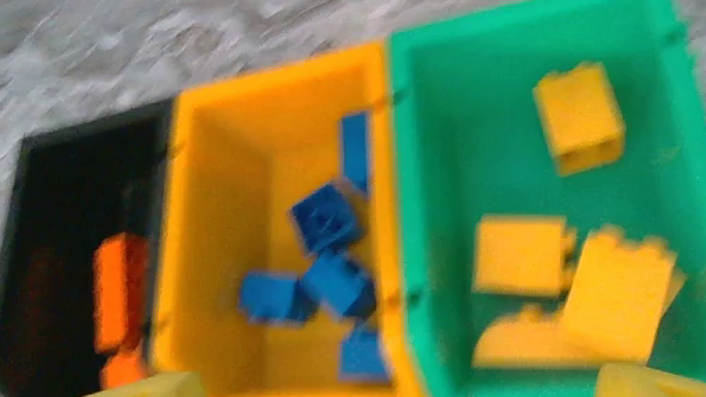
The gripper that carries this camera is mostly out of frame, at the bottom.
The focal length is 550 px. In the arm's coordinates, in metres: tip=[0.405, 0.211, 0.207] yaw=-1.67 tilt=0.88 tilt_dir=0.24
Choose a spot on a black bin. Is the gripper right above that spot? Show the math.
Black bin: pixel (66, 204)
Spot straight below the gripper: (531, 394)
Error right in the image: about -0.276 m
Error up in the image: about 0.116 m
Image right, in the arm's axes = (cos(yaw), sin(yaw)) = (cos(-1.67), sin(-1.67)) = (-0.099, -0.995)
Image up, in the arm's axes = (-sin(yaw), cos(yaw)) = (0.995, -0.099)
Move = error right * image right + error up * image up = -0.276 * (-0.099, -0.995) + 0.116 * (0.995, -0.099) = (0.143, 0.263) m
Goal = tip + move = (0.405, 0.211) + (0.143, 0.263) = (0.548, 0.474) m
Length of the move = sqrt(0.143^2 + 0.263^2) = 0.299 m
Lined up (within 0.02 m)? 0.299 >= 0.02, so no
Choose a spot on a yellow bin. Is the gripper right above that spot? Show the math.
Yellow bin: pixel (283, 78)
Spot straight below the gripper: (531, 394)
Error right in the image: about -0.100 m
Error up in the image: about 0.149 m
Image right, in the arm's axes = (cos(yaw), sin(yaw)) = (cos(-1.67), sin(-1.67)) = (-0.099, -0.995)
Image up, in the arm's axes = (-sin(yaw), cos(yaw)) = (0.995, -0.099)
Move = error right * image right + error up * image up = -0.100 * (-0.099, -0.995) + 0.149 * (0.995, -0.099) = (0.158, 0.085) m
Goal = tip + move = (0.405, 0.211) + (0.158, 0.085) = (0.563, 0.296) m
Length of the move = sqrt(0.158^2 + 0.085^2) = 0.179 m
Lined up (within 0.02 m)? 0.179 >= 0.02, so no
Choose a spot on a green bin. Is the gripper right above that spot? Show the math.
Green bin: pixel (536, 6)
Spot straight below the gripper: (531, 394)
Error right in the image: about 0.025 m
Error up in the image: about 0.155 m
Image right, in the arm's axes = (cos(yaw), sin(yaw)) = (cos(-1.67), sin(-1.67)) = (-0.099, -0.995)
Image up, in the arm's axes = (-sin(yaw), cos(yaw)) = (0.995, -0.099)
Move = error right * image right + error up * image up = 0.025 * (-0.099, -0.995) + 0.155 * (0.995, -0.099) = (0.152, -0.040) m
Goal = tip + move = (0.405, 0.211) + (0.152, -0.040) = (0.557, 0.171) m
Length of the move = sqrt(0.152^2 + (-0.040)^2) = 0.157 m
Lined up (within 0.02 m)? 0.157 >= 0.02, so no
